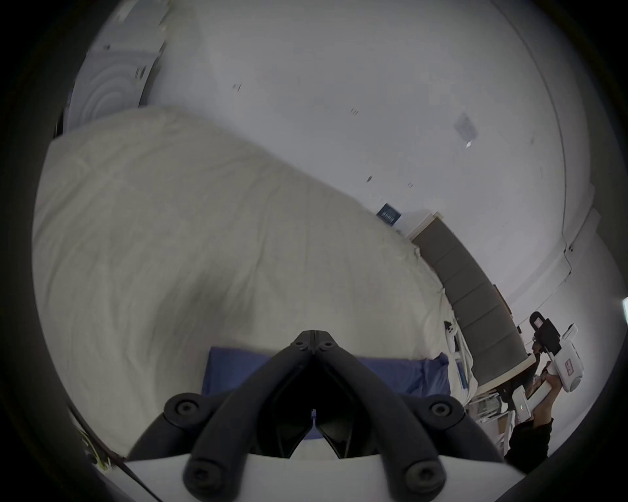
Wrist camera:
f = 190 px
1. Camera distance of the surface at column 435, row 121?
80.9 cm
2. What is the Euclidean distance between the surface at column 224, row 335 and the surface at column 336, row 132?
107.5 cm
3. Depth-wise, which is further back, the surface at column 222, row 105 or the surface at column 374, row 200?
the surface at column 374, row 200
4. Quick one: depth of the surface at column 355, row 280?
51.0 cm
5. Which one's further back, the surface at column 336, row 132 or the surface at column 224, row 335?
the surface at column 336, row 132
